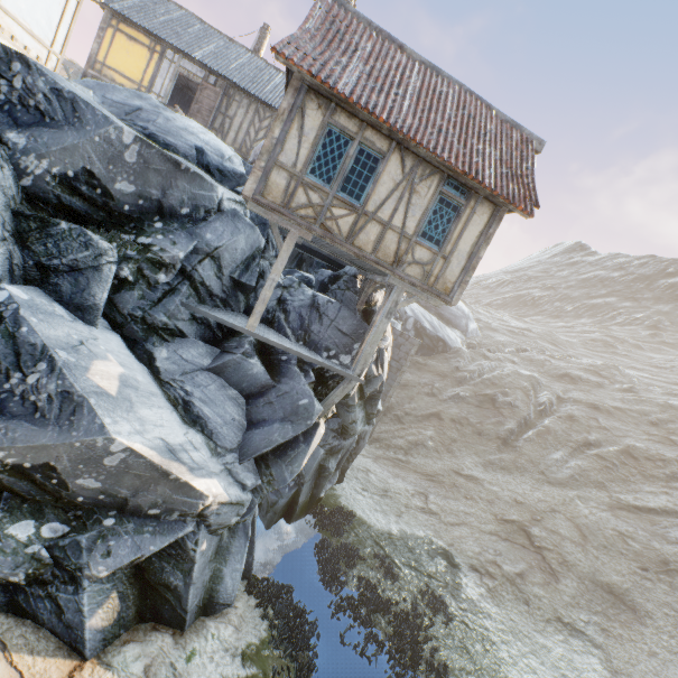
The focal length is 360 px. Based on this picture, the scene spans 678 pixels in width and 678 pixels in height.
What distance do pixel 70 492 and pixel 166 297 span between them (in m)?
4.49

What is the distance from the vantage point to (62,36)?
36.5 ft

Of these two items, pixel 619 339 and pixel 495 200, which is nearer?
pixel 495 200

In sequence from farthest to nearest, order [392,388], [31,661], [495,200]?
[392,388], [495,200], [31,661]

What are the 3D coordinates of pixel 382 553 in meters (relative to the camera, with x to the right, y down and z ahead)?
(1.73, 8.56, 14.47)

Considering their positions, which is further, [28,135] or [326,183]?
[326,183]

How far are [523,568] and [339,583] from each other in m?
8.90

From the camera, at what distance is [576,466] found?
78.1 feet

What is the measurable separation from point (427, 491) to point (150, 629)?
15139 mm

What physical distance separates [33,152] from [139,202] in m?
1.98

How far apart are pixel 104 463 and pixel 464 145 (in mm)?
11016

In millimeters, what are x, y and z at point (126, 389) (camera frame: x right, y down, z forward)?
(-4129, 973, 6917)

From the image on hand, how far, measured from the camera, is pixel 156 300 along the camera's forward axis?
8670 millimetres

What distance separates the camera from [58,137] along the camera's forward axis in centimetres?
637

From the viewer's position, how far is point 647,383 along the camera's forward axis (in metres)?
40.2

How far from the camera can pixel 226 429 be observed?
9.09 meters

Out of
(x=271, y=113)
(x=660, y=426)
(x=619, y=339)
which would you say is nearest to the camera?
(x=271, y=113)

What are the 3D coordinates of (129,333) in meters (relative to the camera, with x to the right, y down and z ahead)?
(-5.03, -0.14, 8.54)

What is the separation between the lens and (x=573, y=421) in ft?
94.2

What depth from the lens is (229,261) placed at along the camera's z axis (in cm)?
982

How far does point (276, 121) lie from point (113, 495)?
8.71 m

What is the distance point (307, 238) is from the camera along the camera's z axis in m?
9.25

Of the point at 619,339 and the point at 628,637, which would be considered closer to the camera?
the point at 628,637
